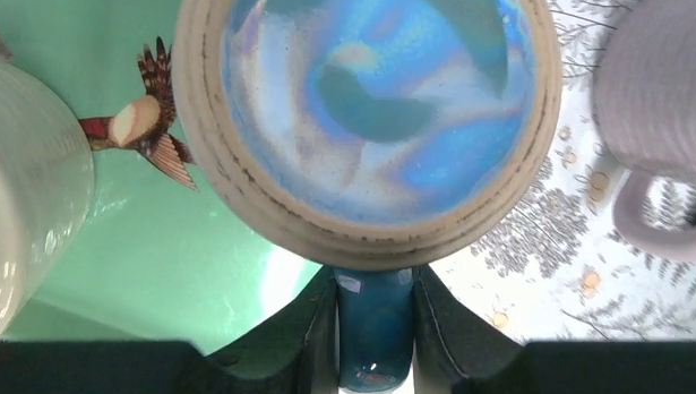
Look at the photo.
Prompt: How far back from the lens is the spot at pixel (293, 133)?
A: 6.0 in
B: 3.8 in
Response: B

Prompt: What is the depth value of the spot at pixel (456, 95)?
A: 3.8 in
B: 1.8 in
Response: A

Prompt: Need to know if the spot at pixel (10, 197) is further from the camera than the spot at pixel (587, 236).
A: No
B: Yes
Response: A

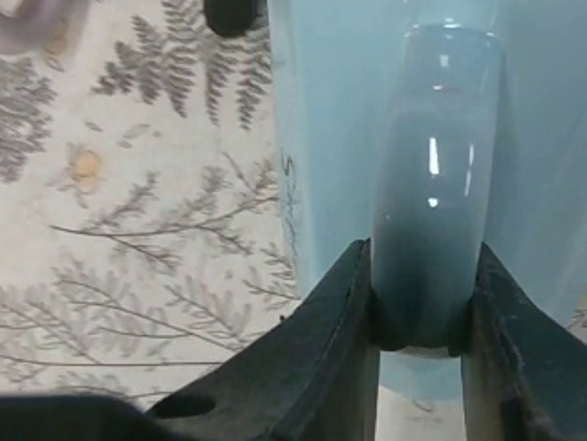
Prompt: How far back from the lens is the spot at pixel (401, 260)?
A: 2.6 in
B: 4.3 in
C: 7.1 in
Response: B

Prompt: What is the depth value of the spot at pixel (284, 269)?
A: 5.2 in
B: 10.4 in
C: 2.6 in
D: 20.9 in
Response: B

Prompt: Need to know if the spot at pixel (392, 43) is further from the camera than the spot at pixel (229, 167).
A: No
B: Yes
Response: A

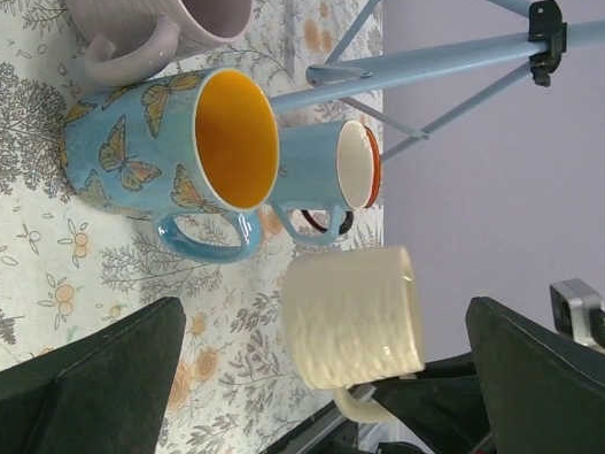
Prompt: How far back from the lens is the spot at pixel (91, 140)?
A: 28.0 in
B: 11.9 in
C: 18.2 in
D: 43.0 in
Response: B

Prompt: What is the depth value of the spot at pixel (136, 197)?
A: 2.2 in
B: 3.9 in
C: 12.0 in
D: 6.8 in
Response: C

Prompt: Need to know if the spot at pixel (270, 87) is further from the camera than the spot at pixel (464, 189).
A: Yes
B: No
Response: B

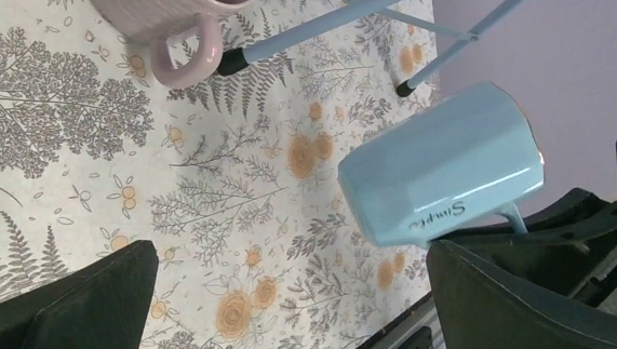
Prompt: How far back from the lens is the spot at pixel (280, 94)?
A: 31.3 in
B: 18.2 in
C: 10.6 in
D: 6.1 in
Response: B

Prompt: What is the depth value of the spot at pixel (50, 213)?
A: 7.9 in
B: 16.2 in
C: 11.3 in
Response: C

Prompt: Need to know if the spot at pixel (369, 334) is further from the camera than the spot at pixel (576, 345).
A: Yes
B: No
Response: A

